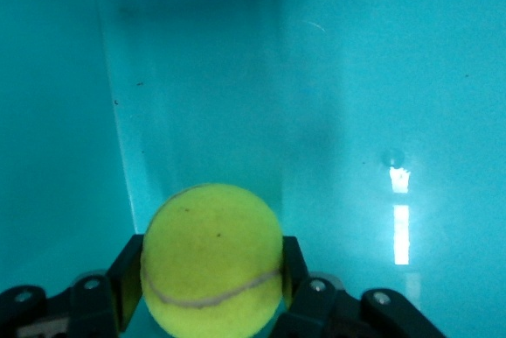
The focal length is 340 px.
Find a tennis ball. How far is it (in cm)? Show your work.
Location: (212, 252)
Opposite edges: (141, 260), (281, 260)
Size in pixels = 281 - 141 = 140 px
Actual size ~ 5.6 cm
Distance = focal length * actual size / size in pixels = 340 * 5.6 / 140 = 13.6 cm
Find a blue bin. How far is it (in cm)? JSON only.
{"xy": [322, 66], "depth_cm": 16.8}
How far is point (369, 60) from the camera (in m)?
0.163
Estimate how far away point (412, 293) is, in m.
0.177
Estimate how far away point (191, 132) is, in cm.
18.9
